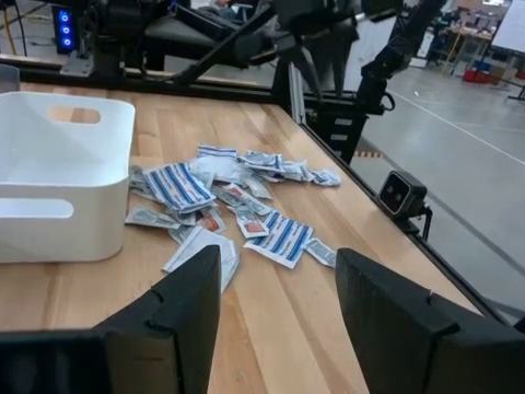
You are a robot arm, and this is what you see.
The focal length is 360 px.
To reach the blue-striped packet seen at [179, 190], which vertical direction in the picture must the white packet seen at [231, 257] travel?

up

In the camera image, which side of the blue-striped packet seen at [179, 190] is the gripper on: left or right?

right

Along the horizontal axis, is the end effector right of the white packet seen at [231, 257]? Yes or no?

Yes

